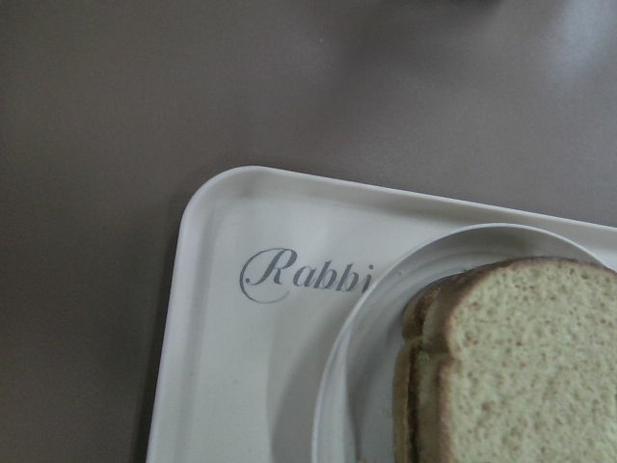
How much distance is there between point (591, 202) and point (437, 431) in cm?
19.6

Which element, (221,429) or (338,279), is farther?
(338,279)

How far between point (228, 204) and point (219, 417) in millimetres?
98

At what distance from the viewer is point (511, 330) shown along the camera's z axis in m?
0.178

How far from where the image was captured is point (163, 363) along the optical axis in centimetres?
19.8

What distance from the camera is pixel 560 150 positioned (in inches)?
11.08

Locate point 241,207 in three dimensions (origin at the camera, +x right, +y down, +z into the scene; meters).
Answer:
(-0.033, -0.013, 0.222)

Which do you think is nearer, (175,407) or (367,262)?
(175,407)

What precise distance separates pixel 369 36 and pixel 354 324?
16.7 cm

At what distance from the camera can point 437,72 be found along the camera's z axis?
26.9 cm

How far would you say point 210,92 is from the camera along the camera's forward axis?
0.231 metres

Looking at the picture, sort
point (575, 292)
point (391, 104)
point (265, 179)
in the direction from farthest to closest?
point (391, 104)
point (265, 179)
point (575, 292)

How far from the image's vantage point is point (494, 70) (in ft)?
0.920

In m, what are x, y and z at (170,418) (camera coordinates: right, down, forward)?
(-0.060, 0.080, 0.195)

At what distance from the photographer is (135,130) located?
21.9cm

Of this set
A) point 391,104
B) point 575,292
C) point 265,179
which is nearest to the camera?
point 575,292

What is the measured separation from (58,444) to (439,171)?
9.05 inches

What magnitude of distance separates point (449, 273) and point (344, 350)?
0.069 metres

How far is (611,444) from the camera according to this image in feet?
0.588

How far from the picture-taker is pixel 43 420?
7.51 inches

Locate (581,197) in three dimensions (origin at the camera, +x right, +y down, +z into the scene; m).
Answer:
(0.170, -0.023, 0.279)

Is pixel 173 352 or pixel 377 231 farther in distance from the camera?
pixel 377 231
